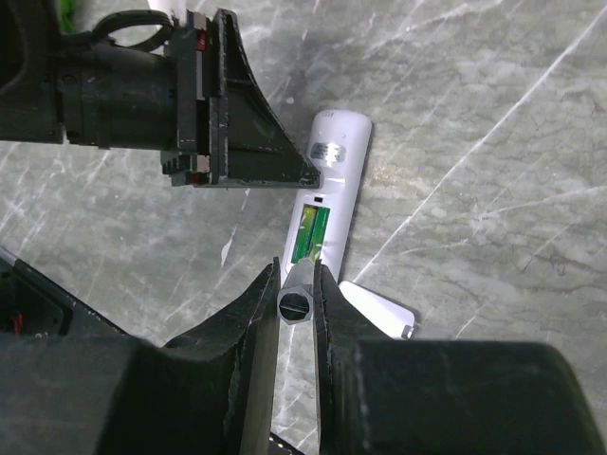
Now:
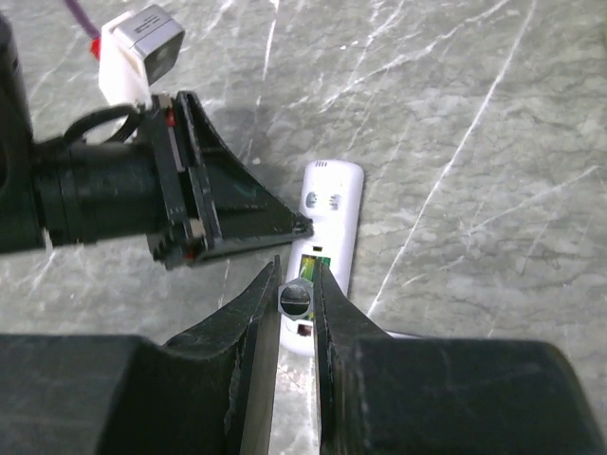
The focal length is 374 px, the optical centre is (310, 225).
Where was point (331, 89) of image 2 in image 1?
[380, 34]
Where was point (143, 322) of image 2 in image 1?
[169, 232]
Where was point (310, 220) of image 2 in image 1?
[319, 172]
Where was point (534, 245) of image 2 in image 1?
[545, 245]
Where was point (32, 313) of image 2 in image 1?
[86, 204]
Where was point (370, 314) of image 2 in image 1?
[363, 274]
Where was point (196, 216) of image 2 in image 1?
[206, 151]
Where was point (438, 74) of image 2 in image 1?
[500, 33]
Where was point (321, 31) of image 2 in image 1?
out of view
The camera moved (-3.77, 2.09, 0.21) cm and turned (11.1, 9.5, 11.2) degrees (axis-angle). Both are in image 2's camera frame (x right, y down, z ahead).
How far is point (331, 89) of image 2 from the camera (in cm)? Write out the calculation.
Same point in image 1: (380, 34)
Lens distortion: small
With the camera's turn undone = (380, 34) rotated by (-11.1, -9.5, -11.2) degrees = (286, 116)
Disparity in x = 286 - 331 = -45 px
Pixels from centre = 286 - 310 = -24 px
Depth = (focal length * move right - pixels from centre * move ahead) / disparity = (374 * (-3.77) - (-24) * 0.21) / (-45) = (-1409.98 - (-5.04)) / (-45) = -1404.94 / (-45) = 31.2 cm
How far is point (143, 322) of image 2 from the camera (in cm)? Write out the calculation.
Same point in image 1: (169, 232)
Lens distortion: small
With the camera's turn undone = (169, 232) rotated by (-11.1, -9.5, -11.2) degrees = (99, 346)
Disparity in x = 99 - 143 = -44 px
Pixels from centre = 99 - 310 = -211 px
Depth = (focal length * move right - pixels from centre * move ahead) / disparity = (374 * (-3.77) - (-211) * 0.21) / (-44) = (-1409.98 - (-44.31)) / (-44) = -1365.67 / (-44) = 31.0 cm
